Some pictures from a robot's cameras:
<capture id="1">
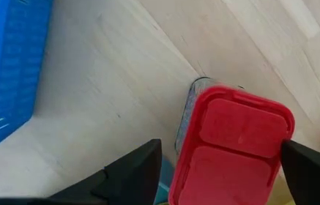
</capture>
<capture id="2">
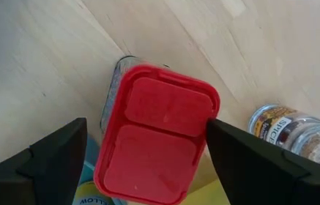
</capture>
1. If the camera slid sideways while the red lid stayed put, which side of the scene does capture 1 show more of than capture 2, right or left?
left
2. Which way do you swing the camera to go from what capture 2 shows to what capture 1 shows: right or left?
left
